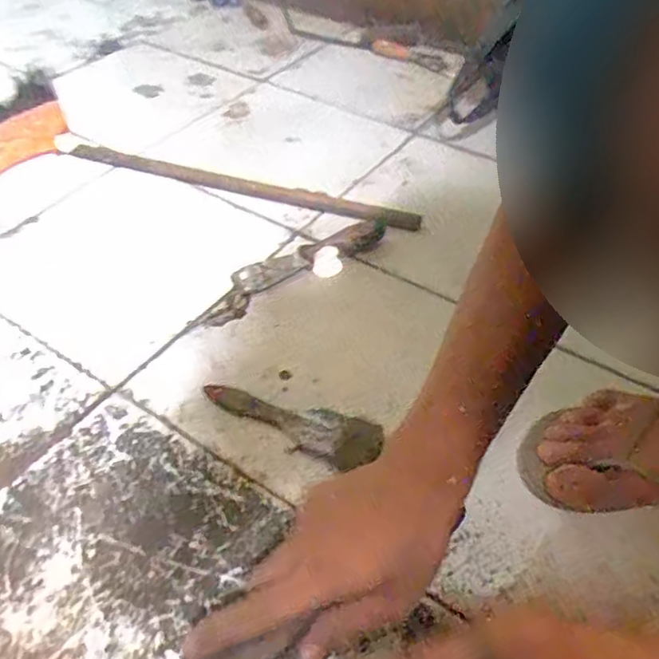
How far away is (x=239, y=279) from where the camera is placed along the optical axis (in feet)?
2.283

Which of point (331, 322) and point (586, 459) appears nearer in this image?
point (586, 459)

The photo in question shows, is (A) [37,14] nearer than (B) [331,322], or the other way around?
(B) [331,322]

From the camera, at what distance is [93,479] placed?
52.5 cm

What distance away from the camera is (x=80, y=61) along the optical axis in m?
1.121

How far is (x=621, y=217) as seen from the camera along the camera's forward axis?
364mm

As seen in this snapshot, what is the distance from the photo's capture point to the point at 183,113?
111.5cm

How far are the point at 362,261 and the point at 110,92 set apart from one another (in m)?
0.673

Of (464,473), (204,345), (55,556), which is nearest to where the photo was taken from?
(464,473)

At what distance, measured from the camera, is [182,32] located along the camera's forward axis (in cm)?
122.0

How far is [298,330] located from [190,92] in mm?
615

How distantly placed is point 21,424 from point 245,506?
0.760 ft

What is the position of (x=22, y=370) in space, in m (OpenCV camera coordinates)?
(-0.309, 0.041, 0.608)

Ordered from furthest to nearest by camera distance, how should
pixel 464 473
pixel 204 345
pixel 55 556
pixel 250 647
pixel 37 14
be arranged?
pixel 37 14 > pixel 204 345 > pixel 55 556 > pixel 250 647 > pixel 464 473

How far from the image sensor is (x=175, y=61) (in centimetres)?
109.2

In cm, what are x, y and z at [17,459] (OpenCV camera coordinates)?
(-27.9, 11.6, 54.0)

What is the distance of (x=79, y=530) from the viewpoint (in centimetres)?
49.2

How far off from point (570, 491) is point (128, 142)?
1.004 meters

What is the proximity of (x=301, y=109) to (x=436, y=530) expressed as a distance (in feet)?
2.754

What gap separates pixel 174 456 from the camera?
21.30 inches

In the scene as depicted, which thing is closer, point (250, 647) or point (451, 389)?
point (451, 389)

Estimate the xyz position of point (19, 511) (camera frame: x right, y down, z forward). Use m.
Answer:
(-0.258, 0.152, 0.502)

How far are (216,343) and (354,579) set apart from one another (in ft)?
1.094
